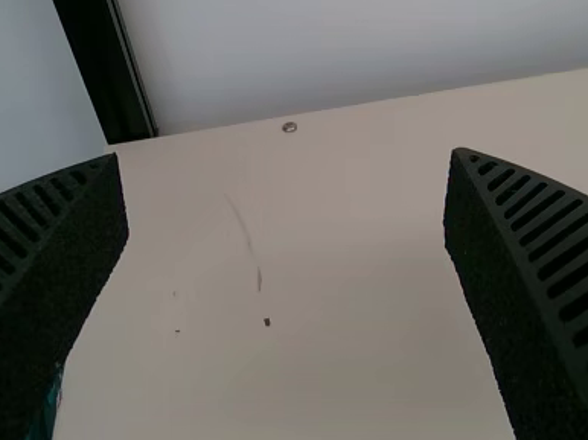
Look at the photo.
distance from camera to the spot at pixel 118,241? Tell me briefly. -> The depth of the spot at pixel 118,241 is 0.136 meters.
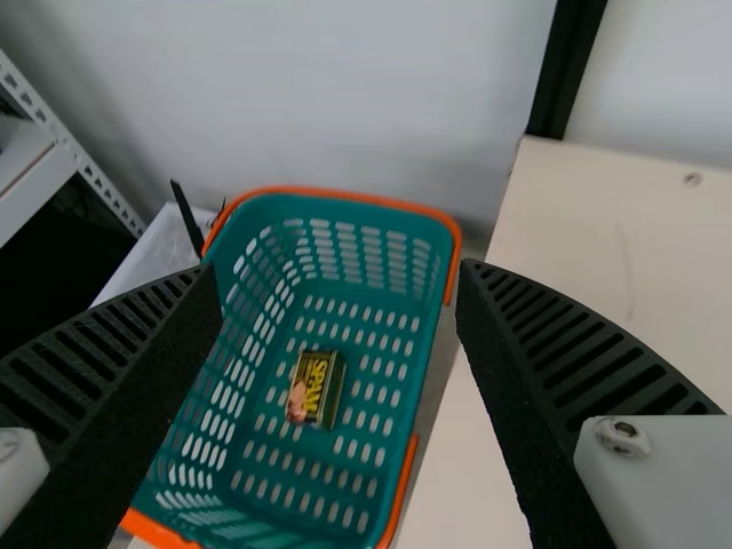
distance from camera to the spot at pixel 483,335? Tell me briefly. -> The depth of the spot at pixel 483,335 is 0.112 meters.
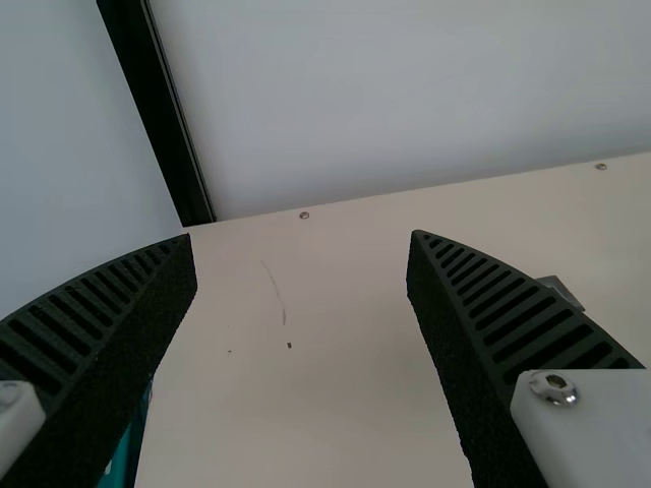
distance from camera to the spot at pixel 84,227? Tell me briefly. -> The depth of the spot at pixel 84,227 is 0.572 meters.
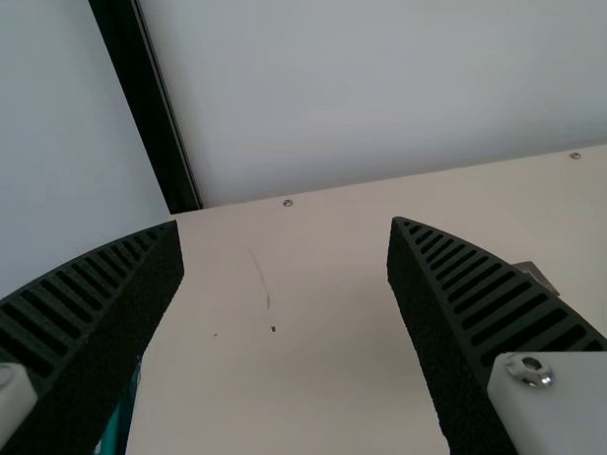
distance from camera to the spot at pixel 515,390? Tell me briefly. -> The depth of the spot at pixel 515,390 is 0.065 meters.
